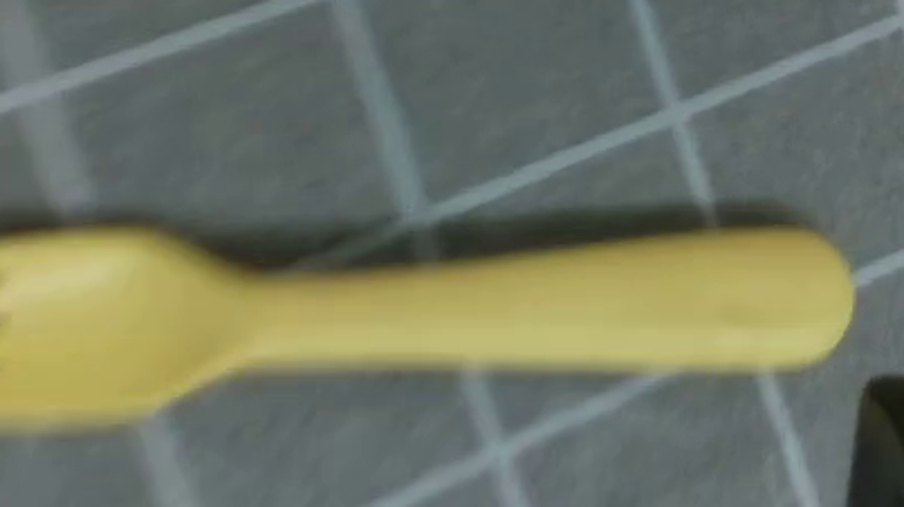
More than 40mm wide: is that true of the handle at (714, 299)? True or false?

false

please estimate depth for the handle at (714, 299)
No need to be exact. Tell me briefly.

239mm, roughly.

